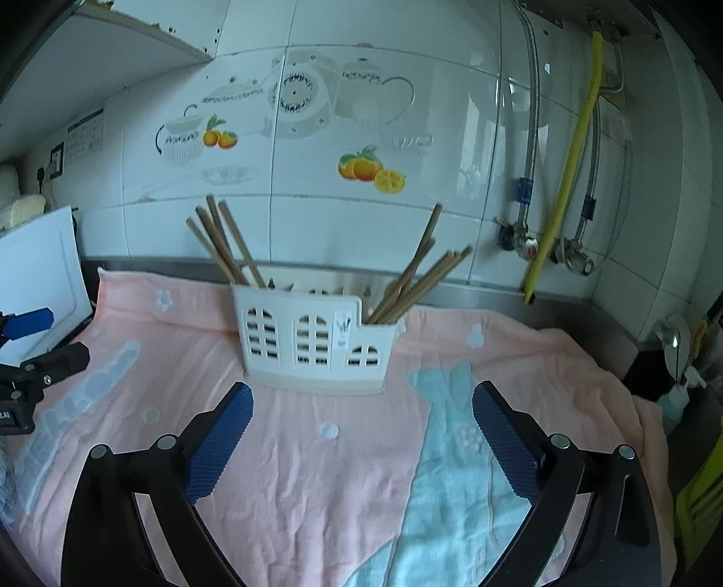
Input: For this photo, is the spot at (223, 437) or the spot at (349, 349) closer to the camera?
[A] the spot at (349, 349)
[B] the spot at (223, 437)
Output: [B] the spot at (223, 437)
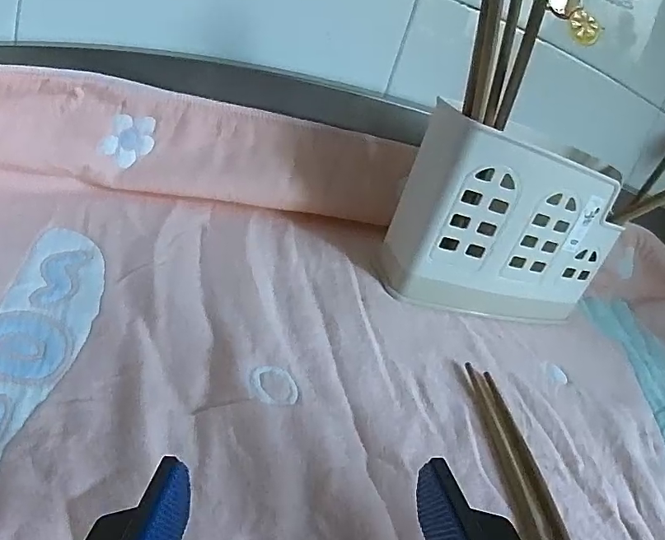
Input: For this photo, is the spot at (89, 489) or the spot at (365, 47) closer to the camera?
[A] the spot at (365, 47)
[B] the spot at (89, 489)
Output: [B] the spot at (89, 489)
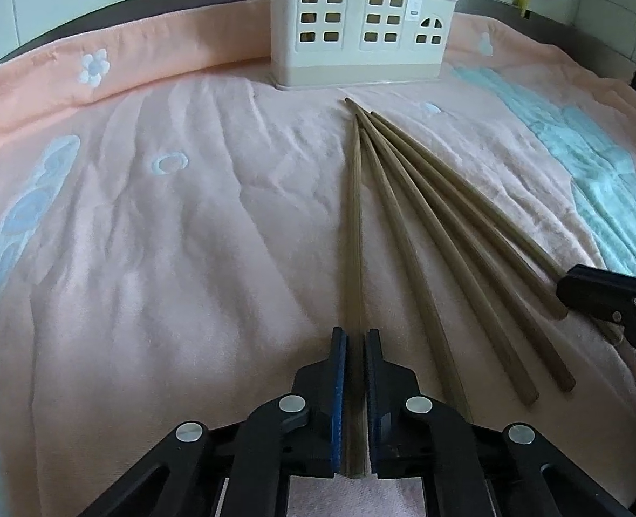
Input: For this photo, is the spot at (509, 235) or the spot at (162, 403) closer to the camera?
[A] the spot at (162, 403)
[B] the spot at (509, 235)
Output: [A] the spot at (162, 403)
